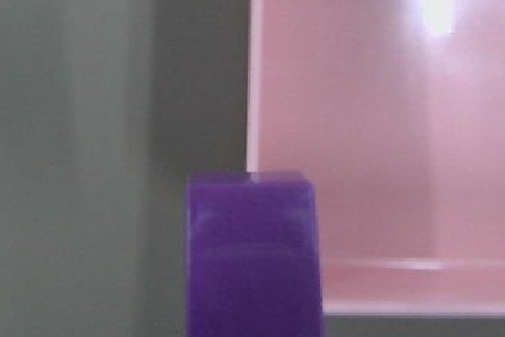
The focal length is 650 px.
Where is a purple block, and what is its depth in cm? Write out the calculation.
Location: (254, 264)
Opposite edges: (187, 298), (319, 298)
Size in pixels = 319 - 187 = 132 px
Physical size ≈ 2.6 cm
Distance from the camera = focal length * physical size / size in pixels = 650 * 2.6 / 132 = 12.8 cm
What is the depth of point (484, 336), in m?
0.334
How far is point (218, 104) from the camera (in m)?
0.349
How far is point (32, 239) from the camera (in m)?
0.333
